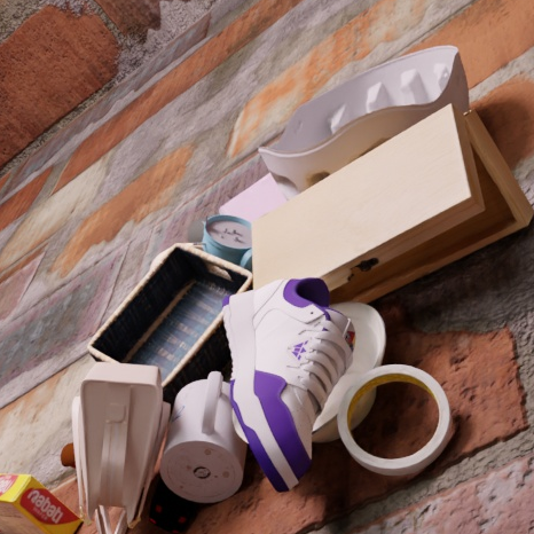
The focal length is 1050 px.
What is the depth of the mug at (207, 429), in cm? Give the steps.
Edges: (219, 371), (188, 500)
True size ≈ 13.4 cm
Size in the image = sqrt((219 - 188)^2 + (500 - 371)^2) = 133 px
Distance = focal length * true size / size in the image = 1050 * 13.4 / 133 = 105.8 cm
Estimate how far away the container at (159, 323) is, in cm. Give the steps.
Edges: (242, 268), (165, 401)
True size ≈ 18.9 cm
Size in the image = sqrt((242 - 165)^2 + (401 - 268)^2) = 154 px
Distance = focal length * true size / size in the image = 1050 * 18.9 / 154 = 128.9 cm
